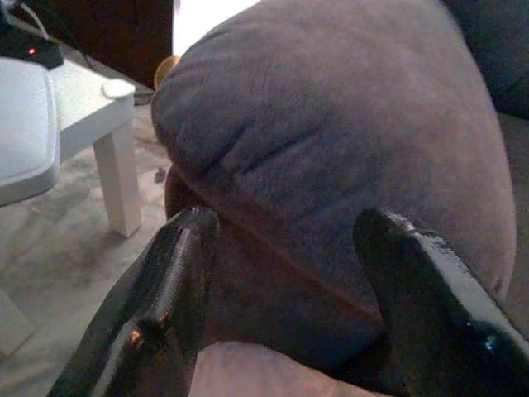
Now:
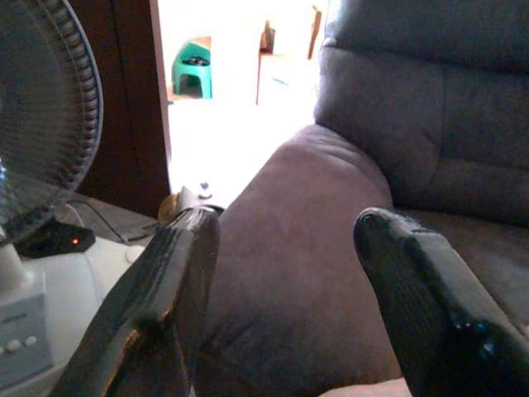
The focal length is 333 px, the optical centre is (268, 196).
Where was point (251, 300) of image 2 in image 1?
[329, 85]
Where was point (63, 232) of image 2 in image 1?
[14, 35]
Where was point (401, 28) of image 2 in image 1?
out of view
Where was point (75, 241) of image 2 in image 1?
[32, 50]
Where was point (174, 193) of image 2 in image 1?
[177, 55]
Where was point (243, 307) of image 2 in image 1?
[310, 93]
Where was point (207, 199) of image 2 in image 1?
hidden
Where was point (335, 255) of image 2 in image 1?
[464, 73]
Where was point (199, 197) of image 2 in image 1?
hidden
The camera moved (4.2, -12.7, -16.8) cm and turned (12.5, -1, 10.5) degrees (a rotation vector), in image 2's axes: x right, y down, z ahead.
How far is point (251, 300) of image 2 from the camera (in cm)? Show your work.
Match in image 1: (329, 85)
Lens distortion: small
With the camera's turn undone = (329, 85) rotated by (-12.5, 1, -10.5) degrees = (318, 152)
Parallax in y = 152 - 300 = -148 px
Pixels from centre = 152 - 196 = -44 px
Depth = (focal length * move down - pixels from centre * move ahead) / parallax = (333 * (-12.7) - (-44) * (-16.8)) / (-148) = (-4229.1 - 739.2) / (-148) = -4968.3 / (-148) = 33.6 cm
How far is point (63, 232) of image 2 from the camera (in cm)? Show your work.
Match in image 1: (14, 35)
Lens distortion: small
With the camera's turn undone = (14, 35) rotated by (-12.5, 1, -10.5) degrees = (21, 162)
Parallax in y = 162 - 232 = -70 px
Pixels from centre = 162 - 196 = -34 px
Depth = (focal length * move down - pixels from centre * move ahead) / parallax = (333 * (-12.7) - (-34) * (-16.8)) / (-70) = (-4229.1 - 571.2) / (-70) = -4800.3 / (-70) = 68.6 cm
